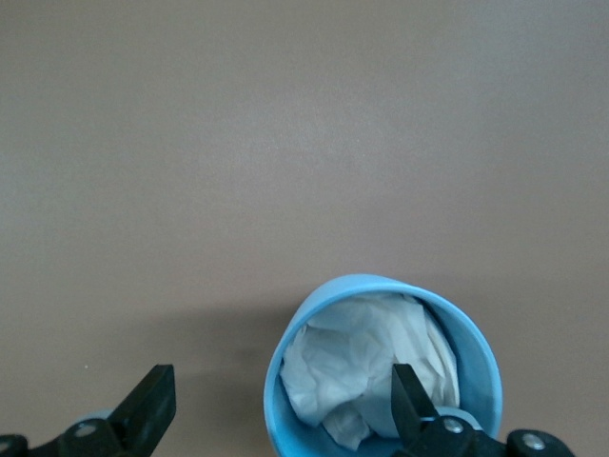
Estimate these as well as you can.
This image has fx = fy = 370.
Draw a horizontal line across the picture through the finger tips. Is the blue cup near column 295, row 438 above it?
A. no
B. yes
A
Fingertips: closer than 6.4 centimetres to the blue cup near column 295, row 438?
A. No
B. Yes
B
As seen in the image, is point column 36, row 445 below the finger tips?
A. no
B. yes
B
